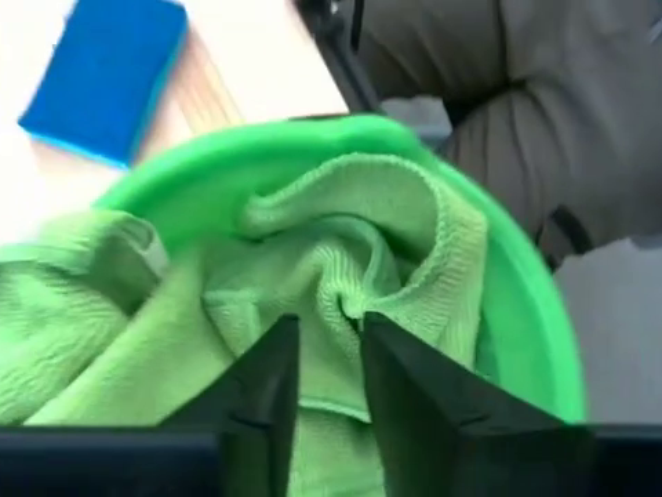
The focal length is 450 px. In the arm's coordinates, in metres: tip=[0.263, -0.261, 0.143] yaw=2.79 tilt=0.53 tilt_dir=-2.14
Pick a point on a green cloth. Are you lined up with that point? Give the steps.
Green cloth: at (302, 298)
Going straight down, the gripper lands at: (277, 330)
Offset right in the picture: about -0.001 m
Offset up in the picture: about 0.011 m
Picture right, in the arm's axes = (cos(yaw), sin(yaw)) = (cos(2.79), sin(2.79)) = (-0.939, 0.344)
Picture up, in the arm's axes = (-sin(yaw), cos(yaw)) = (-0.344, -0.939)
Move = offset right * picture right + offset up * picture up = -0.001 * (-0.939, 0.344) + 0.011 * (-0.344, -0.939) = (-0.003, -0.011) m
Goal = tip + move = (0.263, -0.261) + (-0.003, -0.011) = (0.260, -0.272) m
Length of the move = sqrt((-0.003)^2 + (-0.011)^2) = 0.011 m
Lined up (within 0.02 m)? 0.011 < 0.02, so yes
